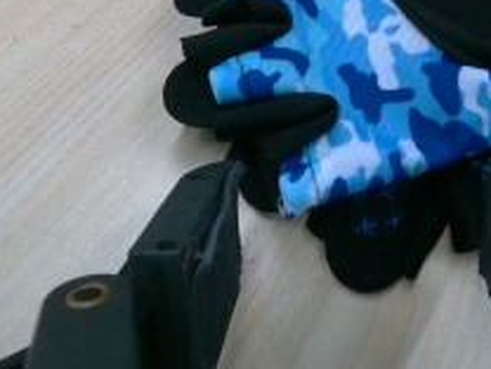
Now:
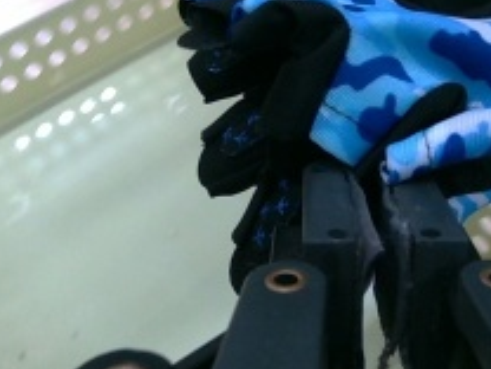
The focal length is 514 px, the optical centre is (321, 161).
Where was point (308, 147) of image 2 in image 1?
moved
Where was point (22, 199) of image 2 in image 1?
out of view
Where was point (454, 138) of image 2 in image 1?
moved
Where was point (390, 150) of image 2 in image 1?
moved
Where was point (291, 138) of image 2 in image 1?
moved
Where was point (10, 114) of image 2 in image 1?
out of view
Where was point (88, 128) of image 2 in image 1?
out of view
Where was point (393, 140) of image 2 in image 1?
moved
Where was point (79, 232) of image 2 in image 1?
out of view
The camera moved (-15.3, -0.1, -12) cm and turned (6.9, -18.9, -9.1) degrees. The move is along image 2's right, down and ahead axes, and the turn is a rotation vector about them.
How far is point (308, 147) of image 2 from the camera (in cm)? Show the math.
Match in image 1: it moved, so can't triangulate
Depth ≈ 9.5 cm
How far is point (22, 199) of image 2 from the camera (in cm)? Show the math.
Match in image 1: out of view, so can't triangulate
Depth ≈ 26.8 cm
